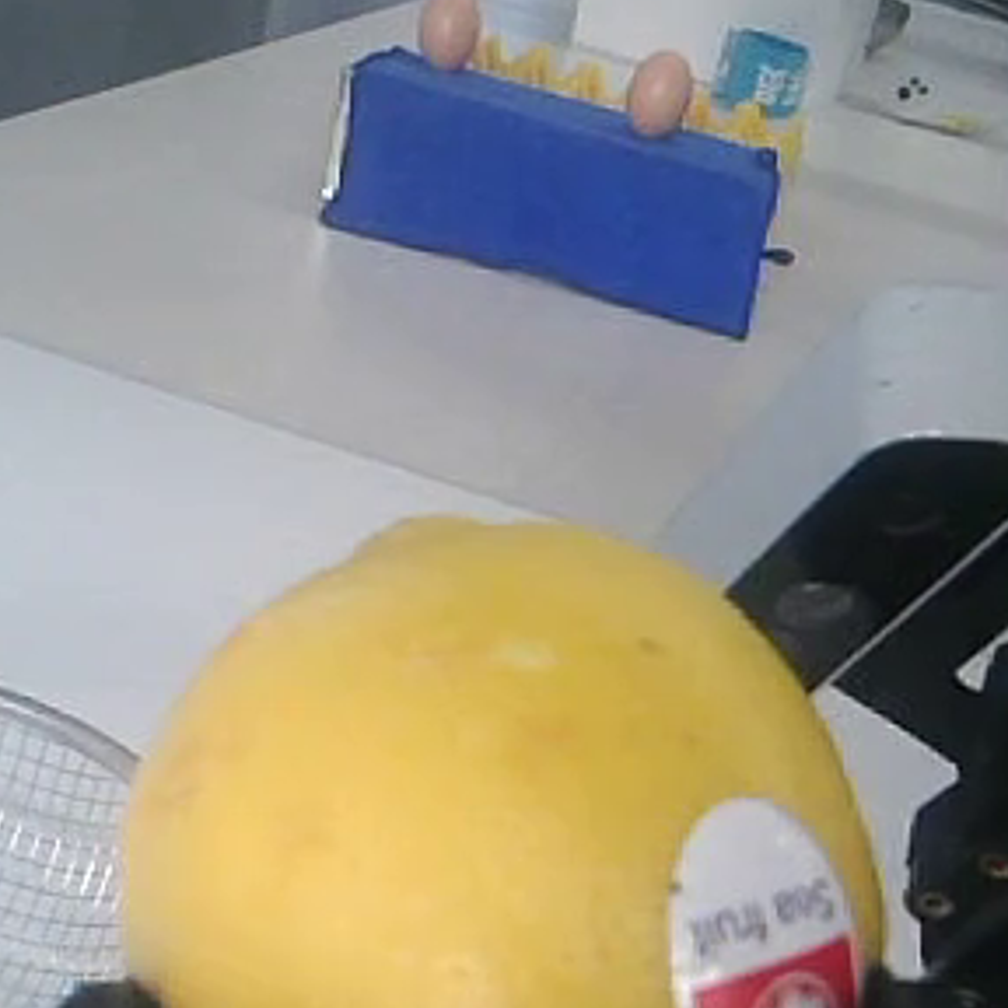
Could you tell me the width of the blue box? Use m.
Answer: 0.114 meters.
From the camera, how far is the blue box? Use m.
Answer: 1.094 meters.
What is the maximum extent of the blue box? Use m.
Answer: 0.280 meters.
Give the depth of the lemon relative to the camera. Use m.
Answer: 0.102 meters.
